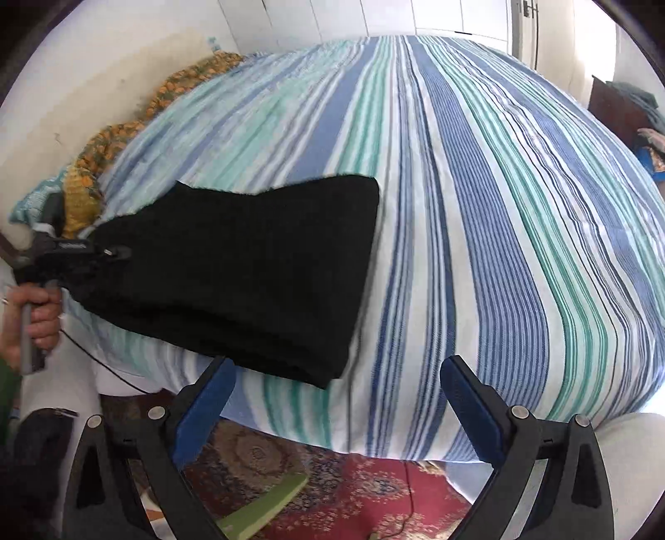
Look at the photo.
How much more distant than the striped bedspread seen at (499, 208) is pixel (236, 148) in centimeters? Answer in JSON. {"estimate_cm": 19.7}
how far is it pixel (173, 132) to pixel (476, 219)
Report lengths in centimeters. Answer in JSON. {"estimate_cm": 88.4}
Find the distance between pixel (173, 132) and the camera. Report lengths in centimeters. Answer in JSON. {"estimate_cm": 59.8}
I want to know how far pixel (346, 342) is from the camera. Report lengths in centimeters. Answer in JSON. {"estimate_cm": 15.3}
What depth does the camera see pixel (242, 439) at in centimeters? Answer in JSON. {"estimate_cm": 57.3}
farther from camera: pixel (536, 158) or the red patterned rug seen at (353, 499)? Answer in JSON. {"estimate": "red patterned rug seen at (353, 499)"}
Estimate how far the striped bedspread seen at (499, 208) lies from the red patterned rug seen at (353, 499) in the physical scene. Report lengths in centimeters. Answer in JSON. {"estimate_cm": 64.7}
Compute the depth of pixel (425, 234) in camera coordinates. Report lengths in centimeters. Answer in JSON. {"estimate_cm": 20.0}
